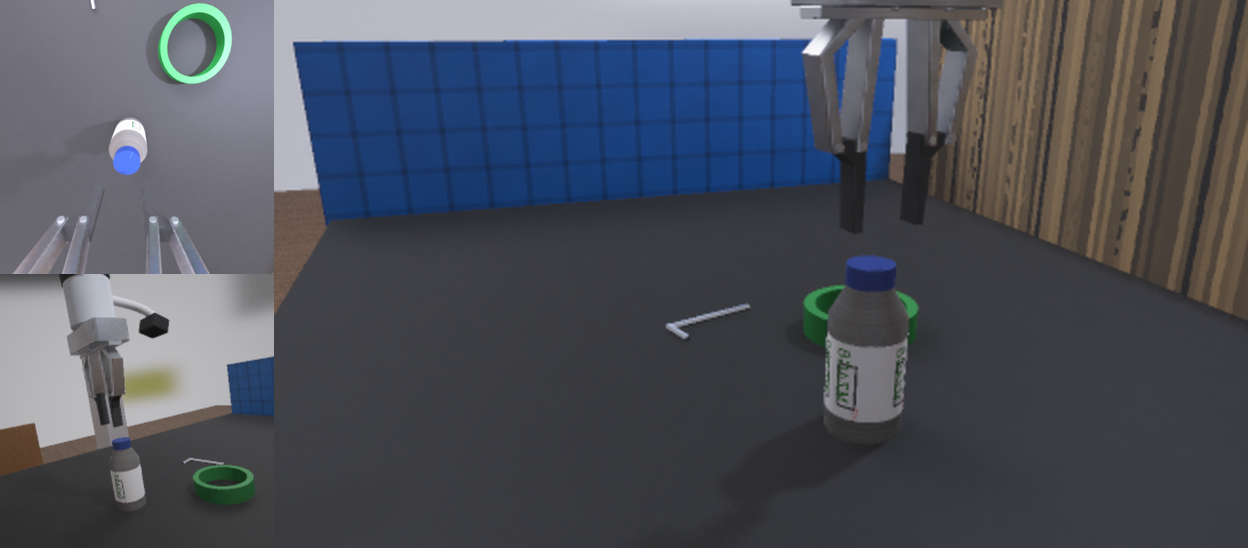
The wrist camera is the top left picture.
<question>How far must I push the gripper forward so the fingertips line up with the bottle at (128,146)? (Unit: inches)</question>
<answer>1.5 inches</answer>
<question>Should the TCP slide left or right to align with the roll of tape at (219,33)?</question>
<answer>right</answer>
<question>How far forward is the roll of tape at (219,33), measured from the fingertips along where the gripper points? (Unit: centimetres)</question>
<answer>12.3 centimetres</answer>
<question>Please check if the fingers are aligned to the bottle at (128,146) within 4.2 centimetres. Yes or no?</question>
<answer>yes</answer>
